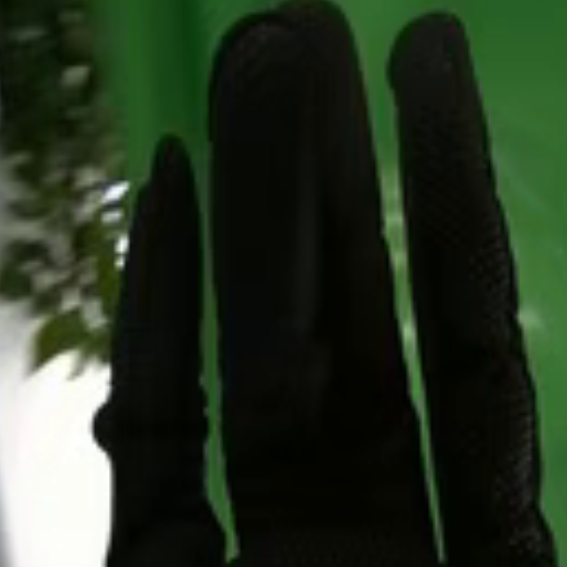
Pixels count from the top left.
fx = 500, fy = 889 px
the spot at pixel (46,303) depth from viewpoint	271.3 centimetres
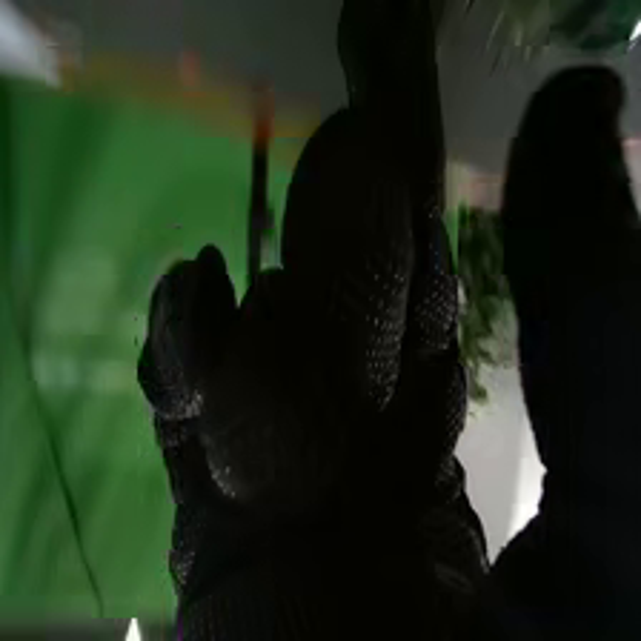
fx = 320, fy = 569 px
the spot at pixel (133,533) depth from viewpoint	128.3 centimetres
